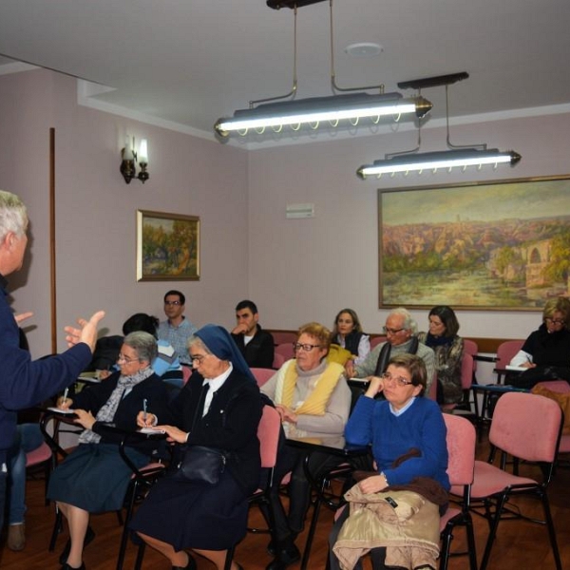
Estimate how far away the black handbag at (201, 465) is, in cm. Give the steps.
Endpoints: (180, 460), (224, 470)
Physical size ≈ 22.0 cm
Size in pixels = √((224 - 180)² + (470 - 460)²) = 45 px
Focal length ≈ 670 px
Distance from the camera = focal length × physical size / size in pixels = 670 × 22.0 / 45 = 327.6 cm
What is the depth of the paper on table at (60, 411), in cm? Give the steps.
Endpoints: (47, 410), (74, 412)
Physical size ≈ 15.4 cm
Size in pixels = √((74 - 47)² + (412 - 410)²) = 27 px
Distance from the camera = focal length × physical size / size in pixels = 670 × 15.4 / 27 = 382.1 cm
